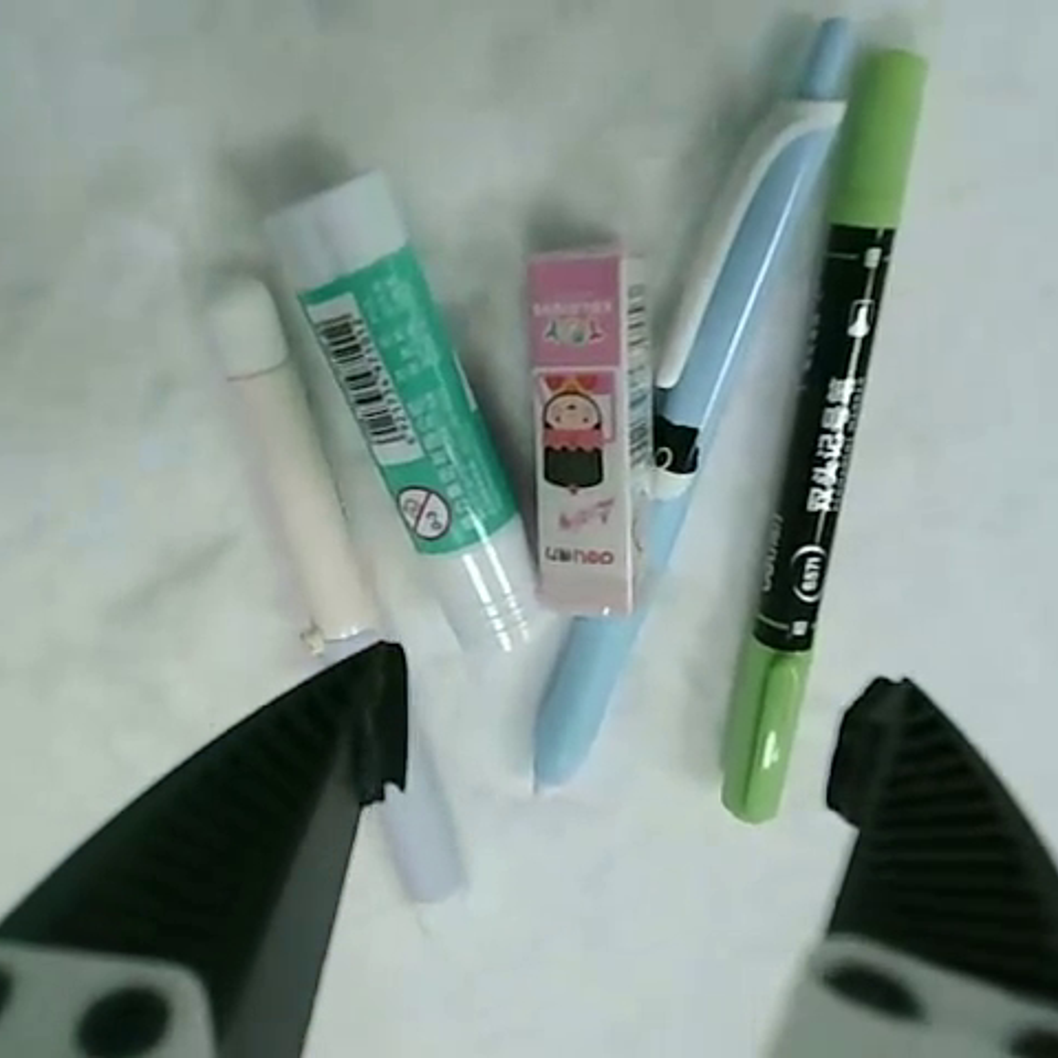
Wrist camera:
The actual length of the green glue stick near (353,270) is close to 78 mm.
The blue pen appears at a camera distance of 152 mm.
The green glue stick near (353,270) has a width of 18 mm.
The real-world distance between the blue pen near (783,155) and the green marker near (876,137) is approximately 15 mm.
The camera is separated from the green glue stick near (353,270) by 143 mm.
